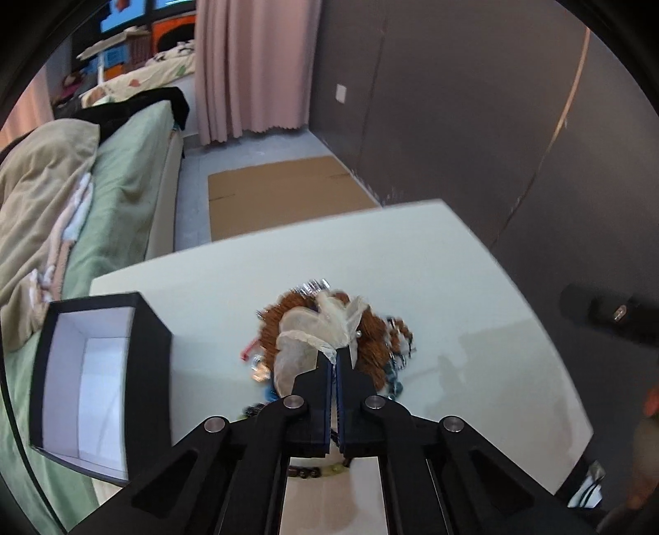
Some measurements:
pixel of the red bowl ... not in the image
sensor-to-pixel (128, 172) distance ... 35.1cm
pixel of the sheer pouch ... (319, 329)
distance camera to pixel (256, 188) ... 102.3cm
